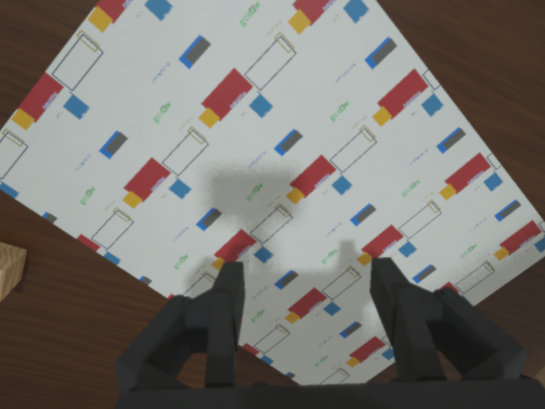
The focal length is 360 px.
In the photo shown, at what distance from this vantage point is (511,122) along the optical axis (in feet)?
0.664

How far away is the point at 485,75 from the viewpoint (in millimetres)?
190

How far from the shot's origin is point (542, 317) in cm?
27.3

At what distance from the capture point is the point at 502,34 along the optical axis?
181 millimetres

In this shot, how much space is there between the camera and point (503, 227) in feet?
0.769

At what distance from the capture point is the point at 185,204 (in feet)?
0.710

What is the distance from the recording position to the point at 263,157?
8.08 inches

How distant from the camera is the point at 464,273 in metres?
0.250

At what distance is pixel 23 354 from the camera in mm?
262

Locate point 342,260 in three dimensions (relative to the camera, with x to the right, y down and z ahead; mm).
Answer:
(46, 37, 240)

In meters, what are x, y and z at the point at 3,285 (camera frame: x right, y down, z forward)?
(-0.149, 0.045, 0.211)

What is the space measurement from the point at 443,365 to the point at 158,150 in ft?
0.877

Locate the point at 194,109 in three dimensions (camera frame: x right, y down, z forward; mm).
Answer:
(-41, -50, 191)

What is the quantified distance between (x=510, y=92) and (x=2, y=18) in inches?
10.21

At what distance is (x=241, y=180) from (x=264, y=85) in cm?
5.6
